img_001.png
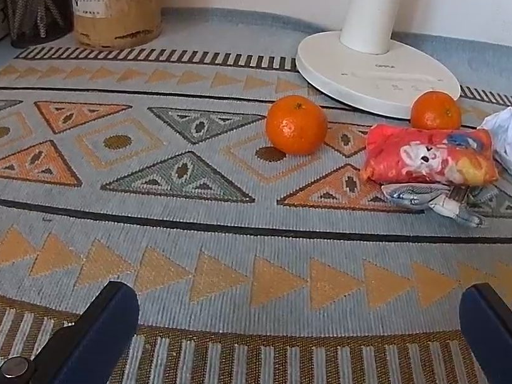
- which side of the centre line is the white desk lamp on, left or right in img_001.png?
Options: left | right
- right
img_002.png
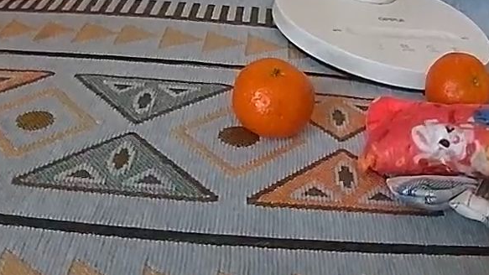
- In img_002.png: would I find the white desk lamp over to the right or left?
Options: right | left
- right
